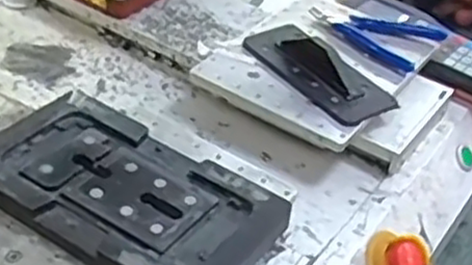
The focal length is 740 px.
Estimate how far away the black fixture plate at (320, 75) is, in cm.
63.7
